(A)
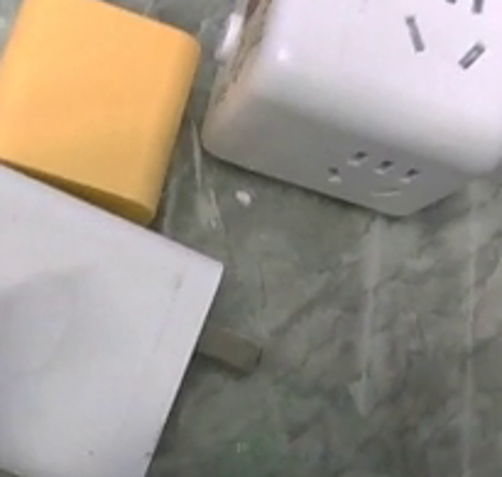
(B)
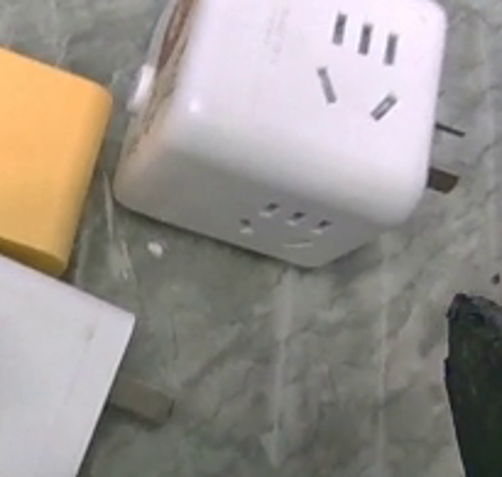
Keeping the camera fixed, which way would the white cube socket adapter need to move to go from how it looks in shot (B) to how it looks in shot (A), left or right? right
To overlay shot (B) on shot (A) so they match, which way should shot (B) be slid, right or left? right
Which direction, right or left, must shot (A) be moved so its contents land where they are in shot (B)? left
